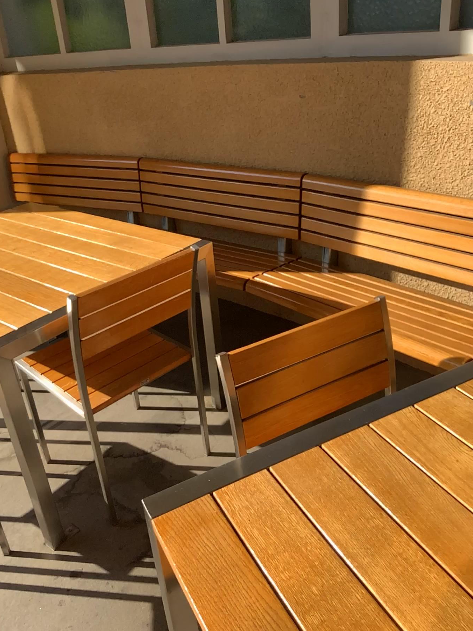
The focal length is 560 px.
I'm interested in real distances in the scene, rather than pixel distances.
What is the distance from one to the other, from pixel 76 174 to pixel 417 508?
3014mm

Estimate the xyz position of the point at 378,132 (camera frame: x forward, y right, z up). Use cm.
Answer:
(225, 57, 73)

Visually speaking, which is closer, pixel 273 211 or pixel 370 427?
pixel 370 427

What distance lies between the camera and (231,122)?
9.02 ft

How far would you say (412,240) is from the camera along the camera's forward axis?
220cm

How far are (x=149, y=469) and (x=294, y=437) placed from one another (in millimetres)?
1023

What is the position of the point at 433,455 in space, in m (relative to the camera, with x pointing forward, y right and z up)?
(1.01, 0.35, -0.25)

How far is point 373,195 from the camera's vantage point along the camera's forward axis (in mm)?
2270

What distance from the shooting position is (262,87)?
2.55m

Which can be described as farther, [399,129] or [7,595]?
[399,129]

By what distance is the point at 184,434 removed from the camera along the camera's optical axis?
225cm

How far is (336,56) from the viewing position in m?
2.30

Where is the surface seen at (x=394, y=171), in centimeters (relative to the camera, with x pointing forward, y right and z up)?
(227, 64, 58)

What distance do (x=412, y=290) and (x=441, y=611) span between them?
1.67 metres

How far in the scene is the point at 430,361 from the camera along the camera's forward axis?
181cm

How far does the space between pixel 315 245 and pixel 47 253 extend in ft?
3.88

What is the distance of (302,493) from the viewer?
0.95m

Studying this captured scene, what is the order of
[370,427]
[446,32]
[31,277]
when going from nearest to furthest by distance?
1. [370,427]
2. [31,277]
3. [446,32]

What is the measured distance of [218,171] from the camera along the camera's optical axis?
2.84m

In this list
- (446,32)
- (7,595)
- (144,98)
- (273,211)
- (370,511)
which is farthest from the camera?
(144,98)

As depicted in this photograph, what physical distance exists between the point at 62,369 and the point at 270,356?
1030 millimetres

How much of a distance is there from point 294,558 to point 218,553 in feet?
0.38

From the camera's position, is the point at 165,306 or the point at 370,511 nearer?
the point at 370,511
